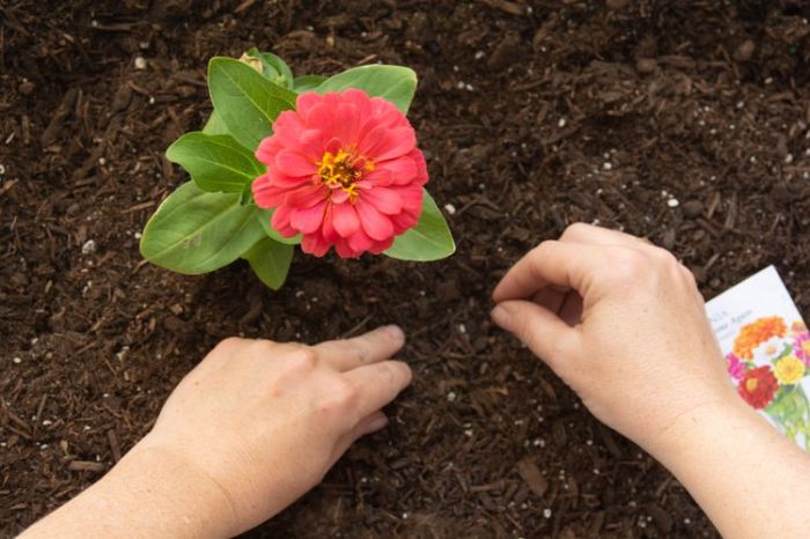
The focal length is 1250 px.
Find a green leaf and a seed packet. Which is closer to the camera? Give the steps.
Green leaf: at (199, 230), depth ≈ 74.2 cm
Seed packet: at (766, 349), depth ≈ 86.4 cm
Comparison: 74.2 < 86.4
Closer: green leaf
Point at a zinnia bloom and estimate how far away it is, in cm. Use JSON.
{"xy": [343, 172], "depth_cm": 65.0}
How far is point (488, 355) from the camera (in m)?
0.879
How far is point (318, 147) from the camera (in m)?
0.641
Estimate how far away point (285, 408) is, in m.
0.749
